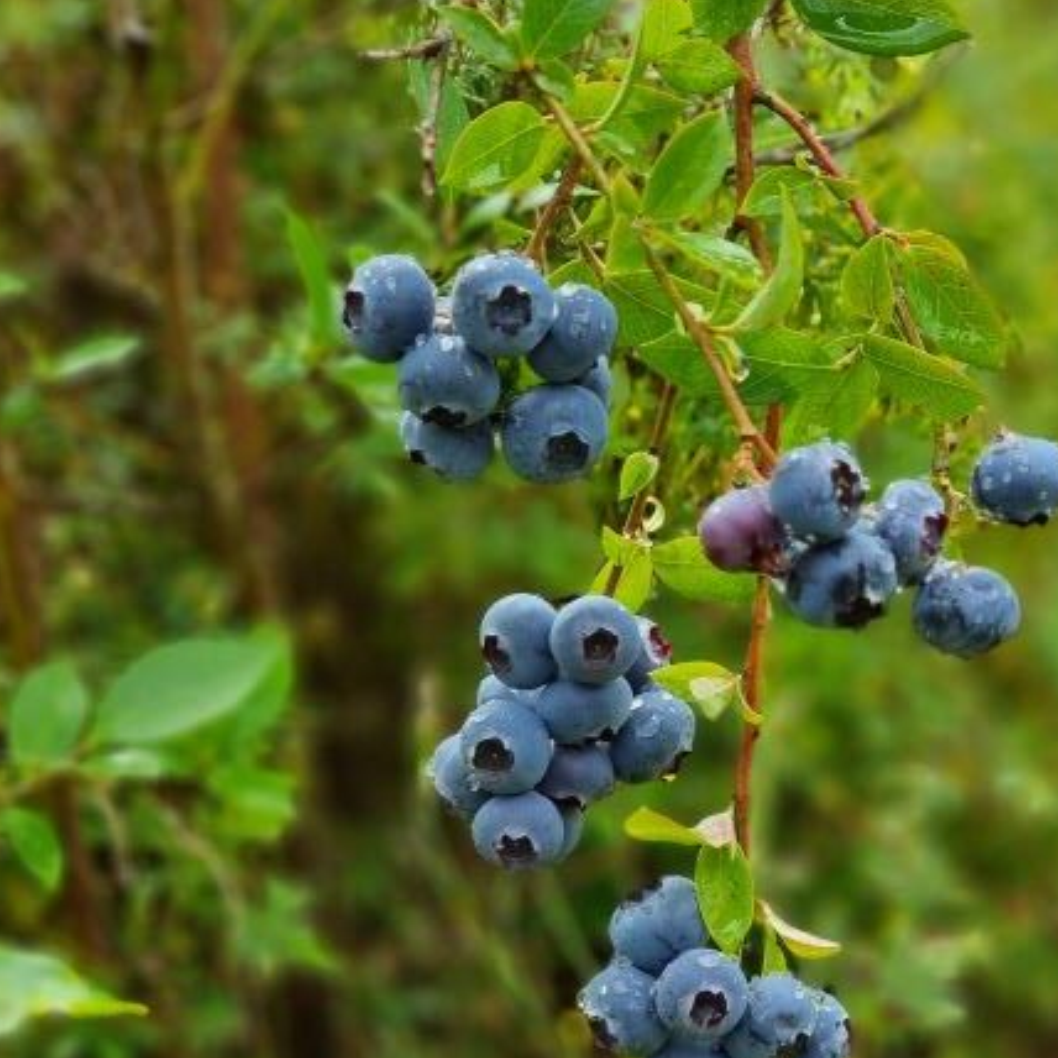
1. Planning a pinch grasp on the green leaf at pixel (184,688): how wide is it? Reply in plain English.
The green leaf at pixel (184,688): about 1.7cm.
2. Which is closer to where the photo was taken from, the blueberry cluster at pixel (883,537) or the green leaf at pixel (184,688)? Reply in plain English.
the blueberry cluster
